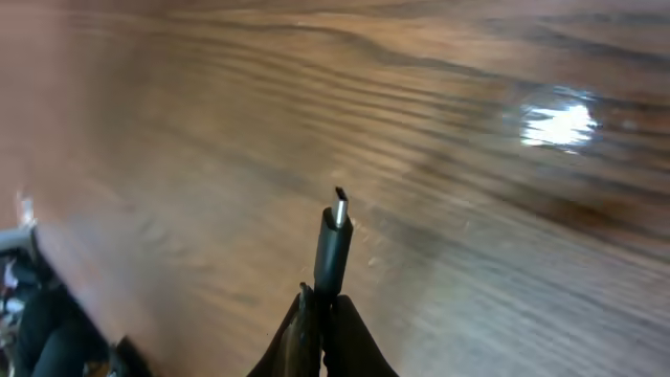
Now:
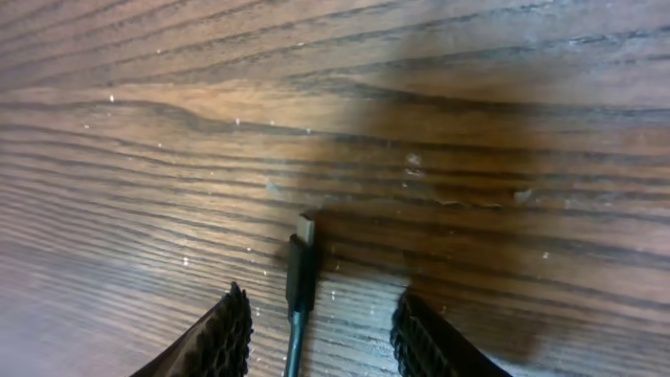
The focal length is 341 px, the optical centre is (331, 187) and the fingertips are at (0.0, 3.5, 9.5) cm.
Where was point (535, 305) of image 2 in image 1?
out of view
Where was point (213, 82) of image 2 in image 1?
[406, 18]
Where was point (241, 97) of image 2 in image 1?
[429, 35]
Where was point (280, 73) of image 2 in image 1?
[477, 16]
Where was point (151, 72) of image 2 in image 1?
[347, 4]
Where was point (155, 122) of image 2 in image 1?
[340, 49]
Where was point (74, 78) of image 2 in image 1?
[279, 3]
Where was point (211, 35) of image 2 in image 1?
out of view
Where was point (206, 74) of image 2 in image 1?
[401, 10]
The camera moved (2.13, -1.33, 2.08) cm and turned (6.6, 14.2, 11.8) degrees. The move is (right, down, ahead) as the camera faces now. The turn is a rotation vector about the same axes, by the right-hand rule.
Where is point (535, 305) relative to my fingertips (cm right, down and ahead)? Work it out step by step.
Same point in image 1: out of view, so can't triangulate
Depth ~ 8.4 cm
Right of the camera = (x - centre x) * depth / focal length = (535 - 331) * 8.4 / 341 = 5.0 cm
Down from the camera = (y - centre y) * depth / focal length = (305 - 187) * 8.4 / 341 = 2.9 cm
From the fingertips = (right, down, depth) - fingertips = (5.0, 2.9, 8.4) - (0.0, 3.5, 9.5) = (5.0, -0.6, -1.1) cm
Between the fingers? no
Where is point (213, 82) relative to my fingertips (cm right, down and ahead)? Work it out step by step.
Same point in image 1: (406, 18)
Lens distortion: small
Without the rotation = (406, 18) rotated by (-6.6, -14.2, -11.8) degrees = (289, 63)
Shift in x = 289 - 213 = 76 px
Pixels from centre = 289 - 331 = -42 px
Depth = (focal length * move right - pixels from centre * move ahead) / shift = (341 * 2.13 - (-42) * 2.08) / 76 = (726.33 - (-87.36)) / 76 = 813.69 / 76 = 10.7 cm
Right of the camera = (x - centre x) * depth / focal length = (213 - 331) * 10.7 / 341 = -3.7 cm
Down from the camera = (y - centre y) * depth / focal length = (82 - 187) * 10.7 / 341 = -3.3 cm
From the fingertips = (right, down, depth) - fingertips = (-3.7, -3.3, 10.7) - (0.0, 3.5, 9.5) = (-3.7, -6.8, 1.2) cm
Between the fingers? no
